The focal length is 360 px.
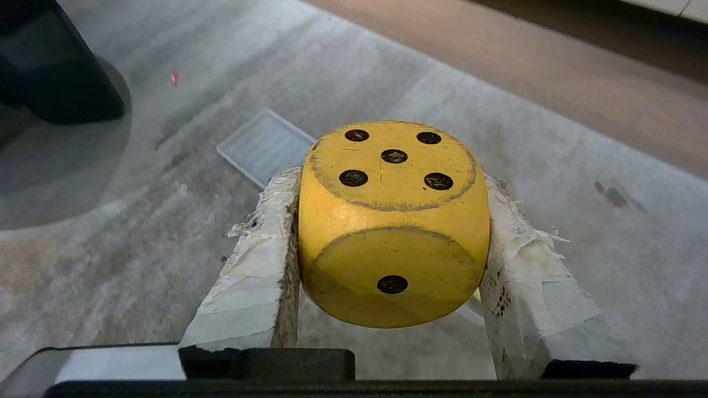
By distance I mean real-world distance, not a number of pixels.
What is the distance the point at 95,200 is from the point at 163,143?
21.6 cm

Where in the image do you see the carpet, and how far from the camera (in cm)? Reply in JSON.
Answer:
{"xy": [553, 183], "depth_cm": 80.4}

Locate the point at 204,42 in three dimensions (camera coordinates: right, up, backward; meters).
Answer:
(-0.508, 0.532, -1.189)

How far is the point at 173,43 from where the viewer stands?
1.199m

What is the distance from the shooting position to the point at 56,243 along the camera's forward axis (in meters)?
0.830

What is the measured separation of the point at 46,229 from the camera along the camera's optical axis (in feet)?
2.797

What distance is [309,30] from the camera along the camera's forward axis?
1.172 m

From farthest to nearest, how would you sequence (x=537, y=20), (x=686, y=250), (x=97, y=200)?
1. (x=537, y=20)
2. (x=97, y=200)
3. (x=686, y=250)

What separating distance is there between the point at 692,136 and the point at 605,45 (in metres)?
0.358

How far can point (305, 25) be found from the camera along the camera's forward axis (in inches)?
46.81

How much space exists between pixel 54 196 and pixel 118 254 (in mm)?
289

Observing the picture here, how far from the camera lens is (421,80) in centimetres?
100.5

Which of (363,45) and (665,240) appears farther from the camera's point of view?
(363,45)

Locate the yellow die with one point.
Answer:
(394,220)

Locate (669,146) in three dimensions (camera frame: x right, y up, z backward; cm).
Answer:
(74.5, 12.9, -83.7)

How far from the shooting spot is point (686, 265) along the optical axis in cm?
70.3

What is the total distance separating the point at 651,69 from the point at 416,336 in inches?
38.38

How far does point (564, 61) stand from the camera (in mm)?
1007
